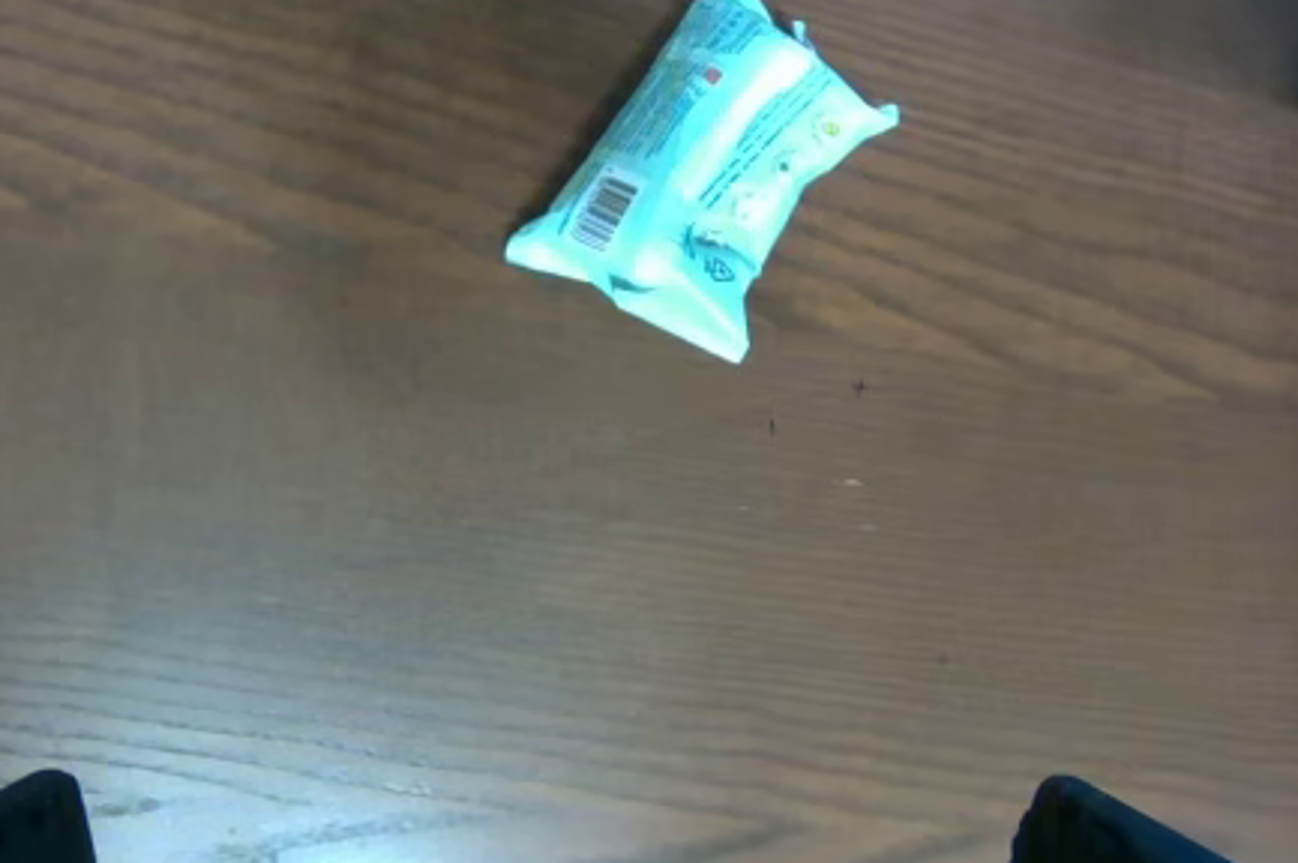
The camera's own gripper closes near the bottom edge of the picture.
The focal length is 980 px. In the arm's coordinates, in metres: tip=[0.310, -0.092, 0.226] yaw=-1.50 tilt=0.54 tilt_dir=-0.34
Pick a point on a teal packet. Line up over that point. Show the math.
Teal packet: at (741, 121)
Where the gripper would land: (378, 606)
Offset right in the image ≈ 0.112 m
Offset up in the image ≈ 0.162 m
Image right, in the arm's axes = (cos(yaw), sin(yaw)) = (cos(-1.50), sin(-1.50)) = (0.071, -0.997)
Image up, in the arm's axes = (-sin(yaw), cos(yaw)) = (0.997, 0.071)
Move = offset right × image right + offset up × image up = 0.112 × (0.071, -0.997) + 0.162 × (0.997, 0.071) = (0.169, -0.100) m
New position = tip + move = (0.310, -0.092) + (0.169, -0.100) = (0.479, -0.192) m
Distance to move = √(0.169² + (-0.100)²) = 0.196 m
Lined up already (within 0.02 m)? 0.196 ≥ 0.02, so no
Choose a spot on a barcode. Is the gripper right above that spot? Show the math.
Barcode: at (616, 193)
Where the gripper would land: (378, 606)
Offset right in the image ≈ 0.070 m
Offset up in the image ≈ 0.133 m
Image right, in the arm's axes = (cos(yaw), sin(yaw)) = (cos(-1.50), sin(-1.50)) = (0.071, -0.997)
Image up, in the arm's axes = (-sin(yaw), cos(yaw)) = (0.997, 0.071)
Move = offset right × image right + offset up × image up = 0.070 × (0.071, -0.997) + 0.133 × (0.997, 0.071) = (0.138, -0.060) m
New position = tip + move = (0.310, -0.092) + (0.138, -0.060) = (0.448, -0.152) m
Distance to move = √(0.138² + (-0.060)²) = 0.150 m
Lined up (within 0.02 m)? 0.150 ≥ 0.02, so no
